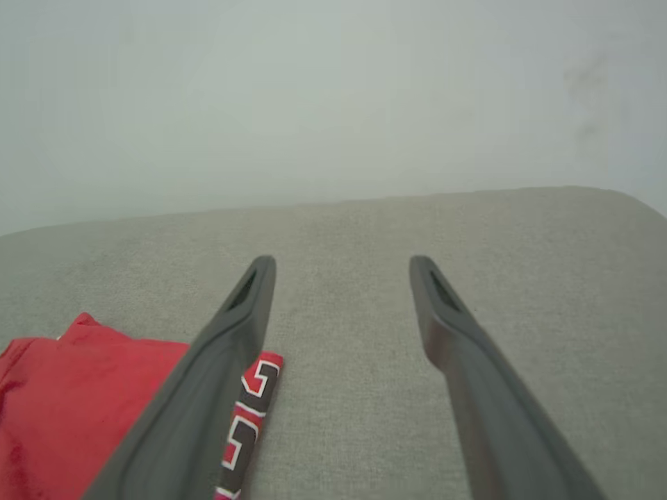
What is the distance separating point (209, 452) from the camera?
0.207 feet

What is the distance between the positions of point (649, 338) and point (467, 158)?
0.422m

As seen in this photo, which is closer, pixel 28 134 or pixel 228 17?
pixel 228 17

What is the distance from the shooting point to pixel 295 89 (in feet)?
1.873

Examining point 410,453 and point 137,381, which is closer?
point 410,453

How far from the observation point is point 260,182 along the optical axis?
2.229 ft

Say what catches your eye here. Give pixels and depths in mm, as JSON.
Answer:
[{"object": "garment", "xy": [50, 410], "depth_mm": 230}]

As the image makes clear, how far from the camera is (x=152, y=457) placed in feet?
0.180

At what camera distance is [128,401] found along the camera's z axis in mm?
235

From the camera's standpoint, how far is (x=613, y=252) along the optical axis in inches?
13.14

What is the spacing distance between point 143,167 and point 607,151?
2.854 feet

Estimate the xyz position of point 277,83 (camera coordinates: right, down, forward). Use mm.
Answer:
(-94, -281, 569)

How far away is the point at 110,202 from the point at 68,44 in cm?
31.3

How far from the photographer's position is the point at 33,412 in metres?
0.229

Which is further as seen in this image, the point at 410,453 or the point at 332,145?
the point at 332,145

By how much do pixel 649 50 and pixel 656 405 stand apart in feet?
1.783

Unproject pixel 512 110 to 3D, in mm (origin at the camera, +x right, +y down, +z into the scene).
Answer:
(296, -231, 548)

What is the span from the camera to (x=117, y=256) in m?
0.451
